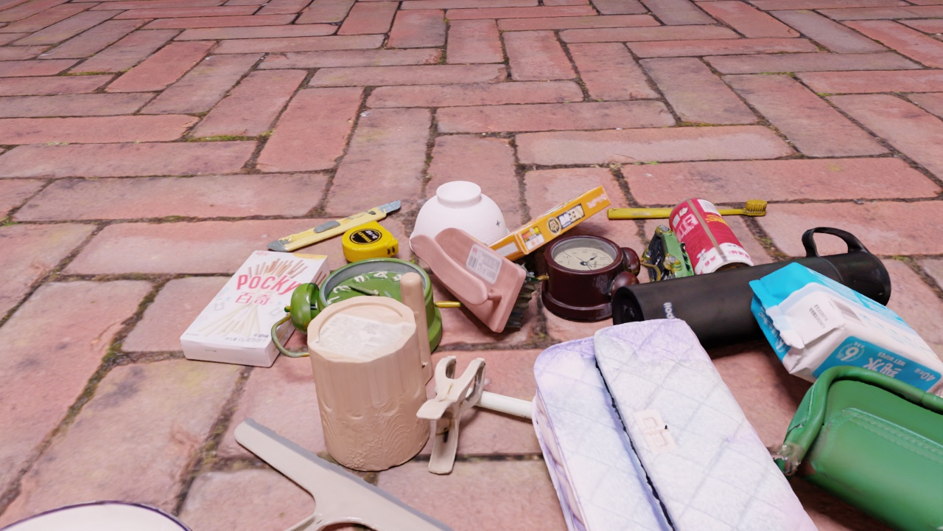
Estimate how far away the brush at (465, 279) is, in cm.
65.8
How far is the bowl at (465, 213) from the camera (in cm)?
76.6
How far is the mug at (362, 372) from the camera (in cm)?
52.1
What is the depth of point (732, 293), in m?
0.576
